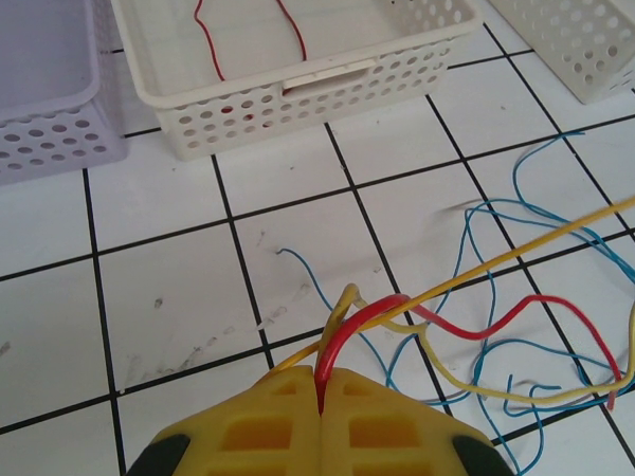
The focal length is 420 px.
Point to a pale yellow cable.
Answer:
(504,394)

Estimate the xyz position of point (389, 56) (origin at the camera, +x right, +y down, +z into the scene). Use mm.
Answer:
(53, -133, 307)

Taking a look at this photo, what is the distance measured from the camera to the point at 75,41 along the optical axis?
14.77 inches

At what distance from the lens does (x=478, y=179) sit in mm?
346

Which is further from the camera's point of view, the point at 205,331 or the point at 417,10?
the point at 417,10

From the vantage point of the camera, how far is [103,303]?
28.2 centimetres

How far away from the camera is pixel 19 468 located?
0.785 ft

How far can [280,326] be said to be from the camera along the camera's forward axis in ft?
0.933

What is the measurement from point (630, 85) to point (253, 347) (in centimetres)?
40.7

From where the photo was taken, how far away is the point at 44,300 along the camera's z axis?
11.03 inches

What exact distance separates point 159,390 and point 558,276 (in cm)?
29.3

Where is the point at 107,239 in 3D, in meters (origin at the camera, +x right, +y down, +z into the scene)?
(-0.153, 0.001, 0.302)

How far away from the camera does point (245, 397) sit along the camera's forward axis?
78mm

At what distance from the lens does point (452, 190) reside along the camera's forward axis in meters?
0.340

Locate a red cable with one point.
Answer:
(475, 334)

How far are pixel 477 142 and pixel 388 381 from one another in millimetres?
218

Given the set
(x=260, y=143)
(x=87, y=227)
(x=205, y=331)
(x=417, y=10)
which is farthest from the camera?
(x=417, y=10)

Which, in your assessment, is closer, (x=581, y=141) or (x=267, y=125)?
(x=267, y=125)

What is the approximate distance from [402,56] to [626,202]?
22.2 centimetres
